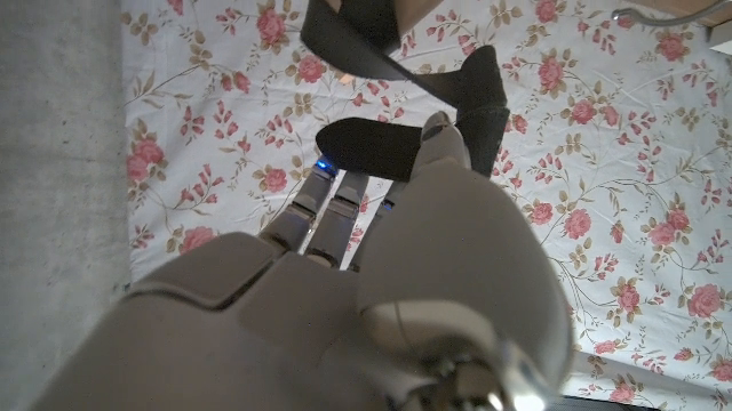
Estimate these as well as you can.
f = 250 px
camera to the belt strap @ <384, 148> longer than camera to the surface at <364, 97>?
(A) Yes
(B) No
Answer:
(B) No
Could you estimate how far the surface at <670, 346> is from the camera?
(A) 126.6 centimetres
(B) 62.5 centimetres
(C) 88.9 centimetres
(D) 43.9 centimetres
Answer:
(B) 62.5 centimetres
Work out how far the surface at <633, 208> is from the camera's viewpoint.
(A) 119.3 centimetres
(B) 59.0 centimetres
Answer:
(B) 59.0 centimetres
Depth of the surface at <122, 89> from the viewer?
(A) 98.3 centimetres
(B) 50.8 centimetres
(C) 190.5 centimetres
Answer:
(B) 50.8 centimetres
